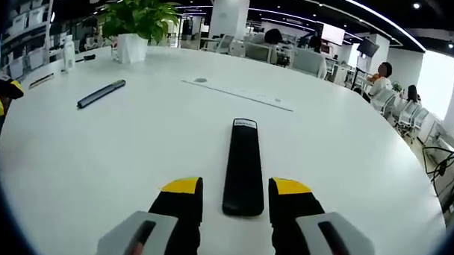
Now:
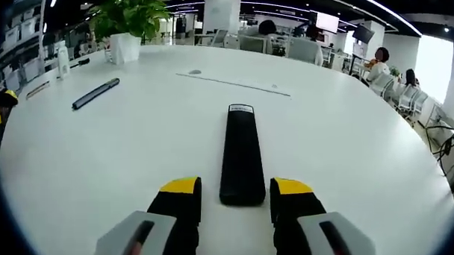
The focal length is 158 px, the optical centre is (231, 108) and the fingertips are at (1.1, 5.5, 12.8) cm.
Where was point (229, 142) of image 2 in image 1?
[233, 157]
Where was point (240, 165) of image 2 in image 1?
[242, 179]
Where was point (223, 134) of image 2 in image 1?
[227, 148]
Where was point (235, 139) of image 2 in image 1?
[238, 154]
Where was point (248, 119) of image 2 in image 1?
[251, 134]
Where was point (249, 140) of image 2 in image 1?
[251, 155]
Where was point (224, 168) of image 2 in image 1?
[227, 182]
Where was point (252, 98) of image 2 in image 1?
[256, 111]
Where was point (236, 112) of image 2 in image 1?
[240, 127]
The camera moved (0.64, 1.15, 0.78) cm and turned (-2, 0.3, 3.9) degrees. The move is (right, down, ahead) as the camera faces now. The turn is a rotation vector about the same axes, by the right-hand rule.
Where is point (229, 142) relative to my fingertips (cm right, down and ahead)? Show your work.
Same point in image 1: (233, 157)
Lens distortion: small
With the camera's turn undone = (233, 157) rotated by (2, -0.3, -3.9) degrees = (235, 151)
Parallax in y = 151 − 142 = 9 px, too small to triangulate
Depth ≈ 16.4 cm
Right of the camera = (x − centre x) × depth / focal length = (229 − 231) × 16.4 / 158 = -0.2 cm
Down from the camera = (y − centre y) × depth / focal length = (142 − 108) × 16.4 / 158 = 3.5 cm
From the fingertips = (right, down, depth) − fingertips = (-0.2, 3.5, 16.4) − (1.1, 5.5, 12.8) = (-1.3, -2.0, 3.6) cm
Between the fingers? no
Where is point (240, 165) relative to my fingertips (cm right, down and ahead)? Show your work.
Same point in image 1: (242, 179)
Lens distortion: small
With the camera's turn undone = (242, 179) rotated by (2, -0.3, -3.9) degrees = (246, 172)
Parallax in y = 172 − 165 = 7 px, too small to triangulate
Depth ≈ 13.7 cm
Right of the camera ≈ 0.9 cm
Down from the camera ≈ 5.2 cm
From the fingertips = (right, down, depth) − fingertips = (0.9, 5.2, 13.7) − (1.1, 5.5, 12.8) = (-0.2, -0.3, 0.9) cm
Between the fingers? maybe
